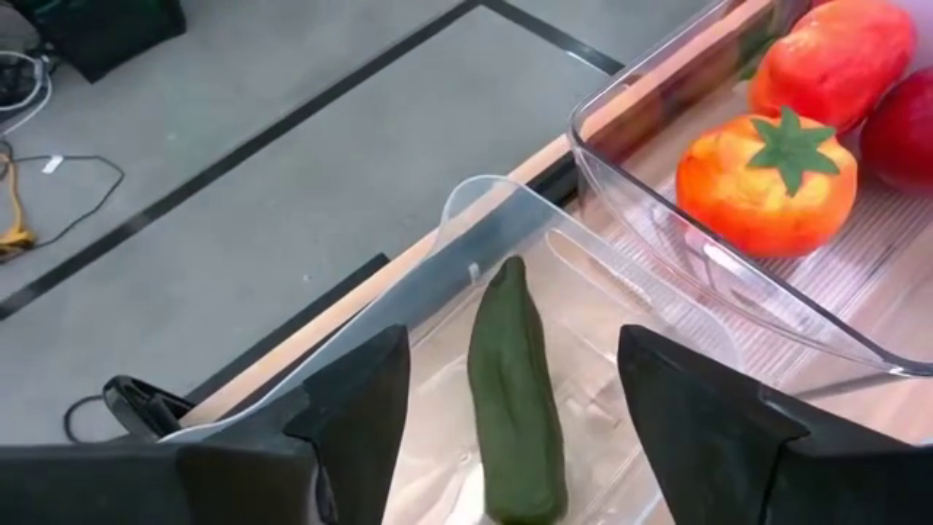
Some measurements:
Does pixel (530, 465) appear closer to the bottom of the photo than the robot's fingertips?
Yes

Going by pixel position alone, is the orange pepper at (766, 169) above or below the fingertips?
Above

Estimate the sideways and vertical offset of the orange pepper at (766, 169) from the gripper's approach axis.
Right by 12.9 centimetres; up by 2.3 centimetres

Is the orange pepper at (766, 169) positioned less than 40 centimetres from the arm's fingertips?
Yes

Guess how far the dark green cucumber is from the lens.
Roughly 22.2 centimetres

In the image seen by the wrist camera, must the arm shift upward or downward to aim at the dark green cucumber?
Down

